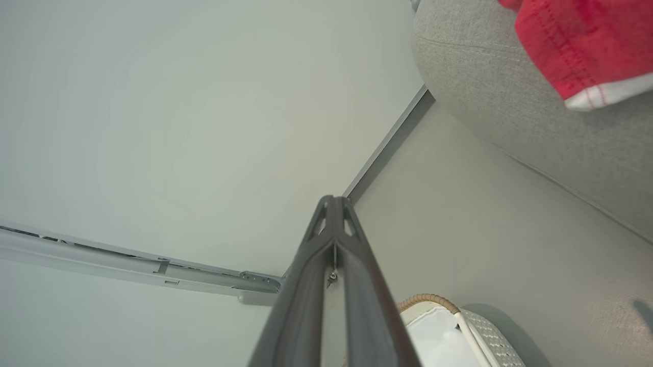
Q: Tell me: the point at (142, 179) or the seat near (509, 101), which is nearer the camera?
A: The seat near (509, 101).
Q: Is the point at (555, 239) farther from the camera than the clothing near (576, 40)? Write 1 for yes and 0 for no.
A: 1
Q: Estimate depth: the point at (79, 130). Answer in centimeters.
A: About 52.1 cm.
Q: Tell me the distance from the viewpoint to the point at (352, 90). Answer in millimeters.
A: About 621 mm.
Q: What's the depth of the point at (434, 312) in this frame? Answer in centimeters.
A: About 39.3 cm.
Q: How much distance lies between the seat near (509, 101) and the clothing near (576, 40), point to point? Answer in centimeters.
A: About 9.9 cm.
